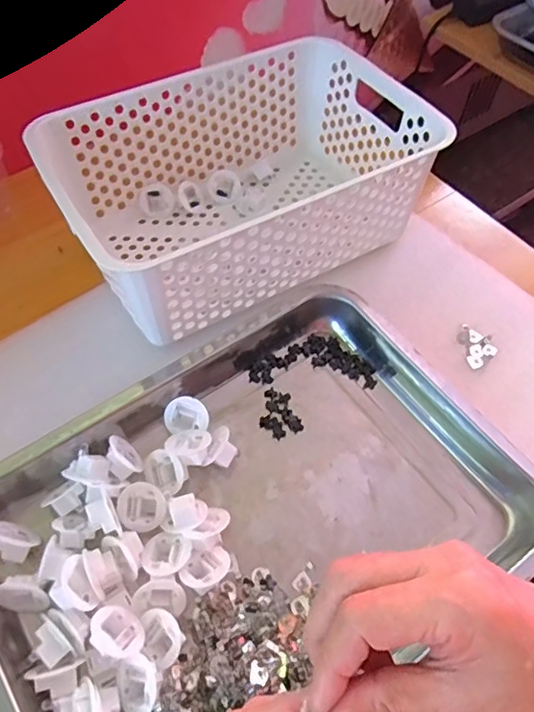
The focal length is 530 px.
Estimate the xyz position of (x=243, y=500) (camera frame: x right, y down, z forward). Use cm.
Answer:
(-1.8, 11.1, 41.0)

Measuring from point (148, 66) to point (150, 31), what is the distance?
4.0 centimetres

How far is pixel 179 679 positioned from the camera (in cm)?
33.8

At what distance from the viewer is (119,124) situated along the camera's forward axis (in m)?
0.52

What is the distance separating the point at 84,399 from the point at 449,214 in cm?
44.2

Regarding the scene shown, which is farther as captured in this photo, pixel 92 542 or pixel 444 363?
pixel 444 363

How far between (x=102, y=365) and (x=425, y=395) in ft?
0.95

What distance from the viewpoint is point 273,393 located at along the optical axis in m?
0.46

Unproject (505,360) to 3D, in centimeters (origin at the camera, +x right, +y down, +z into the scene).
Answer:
(21.7, 0.4, 48.7)

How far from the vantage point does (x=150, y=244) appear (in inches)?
21.87

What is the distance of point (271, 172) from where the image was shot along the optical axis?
60.9 cm

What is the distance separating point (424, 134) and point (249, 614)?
0.43 meters

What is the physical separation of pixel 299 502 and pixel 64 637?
0.18m

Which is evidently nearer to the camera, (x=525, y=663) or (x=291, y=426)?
(x=525, y=663)

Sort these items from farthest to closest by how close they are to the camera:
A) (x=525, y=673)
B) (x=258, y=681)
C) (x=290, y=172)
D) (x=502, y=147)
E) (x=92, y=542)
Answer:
(x=502, y=147) > (x=290, y=172) > (x=92, y=542) > (x=258, y=681) > (x=525, y=673)

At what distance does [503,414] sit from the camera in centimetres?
45.7

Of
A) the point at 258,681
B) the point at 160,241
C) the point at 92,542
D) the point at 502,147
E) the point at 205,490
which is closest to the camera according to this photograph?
the point at 258,681

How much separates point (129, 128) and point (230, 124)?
11.6cm

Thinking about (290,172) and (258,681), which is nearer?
(258,681)

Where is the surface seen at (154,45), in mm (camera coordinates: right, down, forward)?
(-142, -390, 672)

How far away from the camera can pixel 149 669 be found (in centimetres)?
32.9

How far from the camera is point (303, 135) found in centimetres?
63.2

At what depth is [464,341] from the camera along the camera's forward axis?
49.7 centimetres
